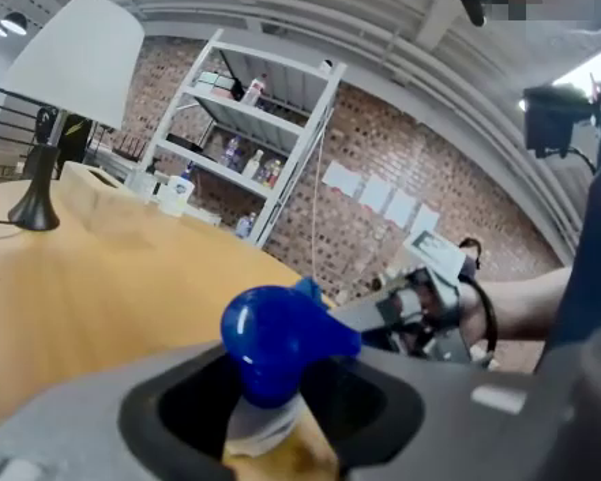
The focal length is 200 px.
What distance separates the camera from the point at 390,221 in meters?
1.786

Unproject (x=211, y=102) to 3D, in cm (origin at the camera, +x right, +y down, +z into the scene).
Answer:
(-57.0, -94.9, 115.1)

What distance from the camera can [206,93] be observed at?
1.068 meters

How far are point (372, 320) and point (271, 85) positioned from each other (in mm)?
1840

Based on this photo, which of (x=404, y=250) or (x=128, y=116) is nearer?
(x=404, y=250)

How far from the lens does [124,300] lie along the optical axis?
20.2cm

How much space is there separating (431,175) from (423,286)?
2049 mm

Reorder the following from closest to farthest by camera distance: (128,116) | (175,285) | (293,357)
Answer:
1. (293,357)
2. (175,285)
3. (128,116)

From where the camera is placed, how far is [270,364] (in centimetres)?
7.8

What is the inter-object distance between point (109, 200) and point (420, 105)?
8.097ft

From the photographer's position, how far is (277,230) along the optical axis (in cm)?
174.4

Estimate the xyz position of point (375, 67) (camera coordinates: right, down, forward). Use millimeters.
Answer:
(813, -1697, 1671)

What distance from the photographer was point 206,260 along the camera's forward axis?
0.470 metres

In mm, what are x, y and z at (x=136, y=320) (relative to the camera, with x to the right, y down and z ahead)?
(-192, 100, 189)

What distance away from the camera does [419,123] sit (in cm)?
173.7

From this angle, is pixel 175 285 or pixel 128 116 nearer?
pixel 175 285

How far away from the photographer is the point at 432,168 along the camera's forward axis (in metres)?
1.774

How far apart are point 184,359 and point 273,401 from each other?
54 millimetres

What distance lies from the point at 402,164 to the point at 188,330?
203.1cm

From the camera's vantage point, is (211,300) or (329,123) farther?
(329,123)

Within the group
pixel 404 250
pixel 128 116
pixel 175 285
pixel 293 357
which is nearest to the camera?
pixel 293 357

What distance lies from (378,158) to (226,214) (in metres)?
1.431

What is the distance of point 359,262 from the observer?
1798mm
